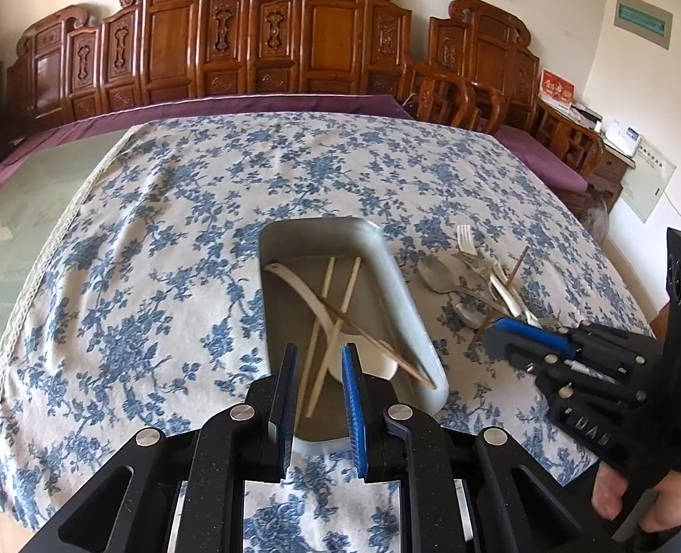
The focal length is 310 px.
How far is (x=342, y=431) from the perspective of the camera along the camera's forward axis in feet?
0.736

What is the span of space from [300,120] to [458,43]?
112.9 cm

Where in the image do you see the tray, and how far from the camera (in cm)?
[402,285], 26.7 cm

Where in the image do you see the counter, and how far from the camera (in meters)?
[170, 245], 0.331 meters

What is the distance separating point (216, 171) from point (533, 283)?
507mm

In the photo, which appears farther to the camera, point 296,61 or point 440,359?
point 296,61

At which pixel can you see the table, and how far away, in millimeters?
(145, 245), 326 millimeters

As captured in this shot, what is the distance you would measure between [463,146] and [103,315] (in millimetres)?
778

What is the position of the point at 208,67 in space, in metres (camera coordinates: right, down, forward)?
(-0.545, -0.889, 1.009)

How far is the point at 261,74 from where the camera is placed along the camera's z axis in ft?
3.557

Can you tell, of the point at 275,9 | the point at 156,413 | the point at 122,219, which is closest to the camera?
the point at 156,413

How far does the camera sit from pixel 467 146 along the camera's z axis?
0.676m

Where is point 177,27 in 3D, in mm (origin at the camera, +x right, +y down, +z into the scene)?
(-670, -1065, 863)

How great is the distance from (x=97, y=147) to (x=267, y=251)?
1.896 feet

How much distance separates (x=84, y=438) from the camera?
6.67 inches

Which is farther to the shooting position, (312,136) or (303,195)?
(312,136)

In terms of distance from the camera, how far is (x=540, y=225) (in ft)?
1.596

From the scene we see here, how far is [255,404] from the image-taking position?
0.286ft

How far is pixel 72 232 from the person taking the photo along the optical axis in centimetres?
32.3

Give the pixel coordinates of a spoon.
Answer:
(363, 362)

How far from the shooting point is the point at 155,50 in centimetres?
89.4
